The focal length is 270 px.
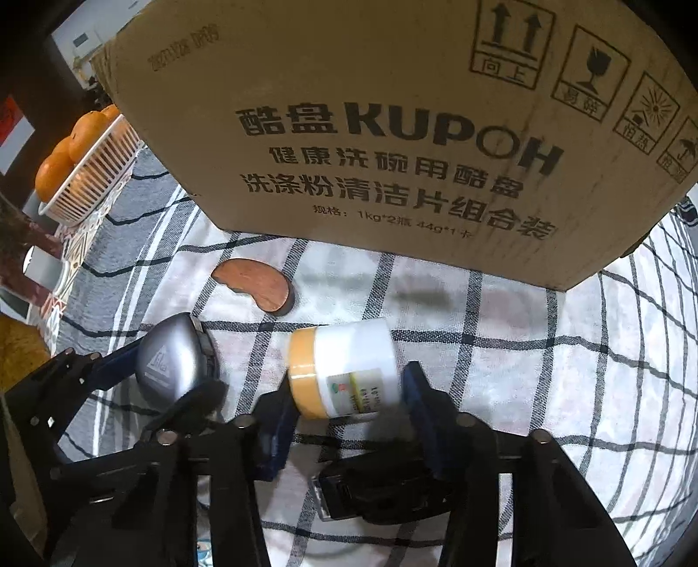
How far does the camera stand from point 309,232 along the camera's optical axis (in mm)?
142

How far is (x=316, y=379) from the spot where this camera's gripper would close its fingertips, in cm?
3.6

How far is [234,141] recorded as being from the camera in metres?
0.081

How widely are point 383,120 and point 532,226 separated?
0.227 ft

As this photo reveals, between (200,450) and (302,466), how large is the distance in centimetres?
6.5

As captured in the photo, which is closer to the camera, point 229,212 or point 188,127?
point 188,127

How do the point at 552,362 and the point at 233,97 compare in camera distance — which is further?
the point at 552,362

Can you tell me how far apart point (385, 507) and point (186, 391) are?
105 mm

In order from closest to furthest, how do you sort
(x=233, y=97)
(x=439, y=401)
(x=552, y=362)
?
(x=233, y=97) < (x=439, y=401) < (x=552, y=362)

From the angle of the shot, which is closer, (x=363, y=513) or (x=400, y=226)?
(x=363, y=513)

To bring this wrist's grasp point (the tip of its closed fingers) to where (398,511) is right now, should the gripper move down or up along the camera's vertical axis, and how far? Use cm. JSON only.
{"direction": "down", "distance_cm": 3.4}

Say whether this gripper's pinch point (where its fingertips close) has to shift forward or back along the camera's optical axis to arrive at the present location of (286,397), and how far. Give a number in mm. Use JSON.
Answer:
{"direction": "back", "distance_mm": 36}

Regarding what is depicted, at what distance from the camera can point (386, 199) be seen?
0.326 feet

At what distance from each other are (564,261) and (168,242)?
0.260 meters

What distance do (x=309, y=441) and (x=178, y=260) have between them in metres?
0.143

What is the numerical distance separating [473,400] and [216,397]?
13.0 cm

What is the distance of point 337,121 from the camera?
6.7 cm

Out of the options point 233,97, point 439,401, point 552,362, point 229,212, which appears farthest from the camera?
point 229,212

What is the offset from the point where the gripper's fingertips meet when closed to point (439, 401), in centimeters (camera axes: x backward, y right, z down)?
(4.2, 3.0, -0.1)

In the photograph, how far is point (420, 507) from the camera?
67mm

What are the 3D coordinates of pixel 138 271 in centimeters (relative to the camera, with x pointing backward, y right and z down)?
(-16.8, -17.5, -2.3)

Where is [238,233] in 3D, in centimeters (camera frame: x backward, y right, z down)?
(-16.5, -7.6, -4.5)

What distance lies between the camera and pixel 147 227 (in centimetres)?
18.5

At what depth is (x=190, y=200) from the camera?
7.30 inches

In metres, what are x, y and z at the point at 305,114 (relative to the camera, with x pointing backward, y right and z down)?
(-0.066, -0.014, -0.056)

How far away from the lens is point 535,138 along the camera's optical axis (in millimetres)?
51

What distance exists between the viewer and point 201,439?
69 millimetres
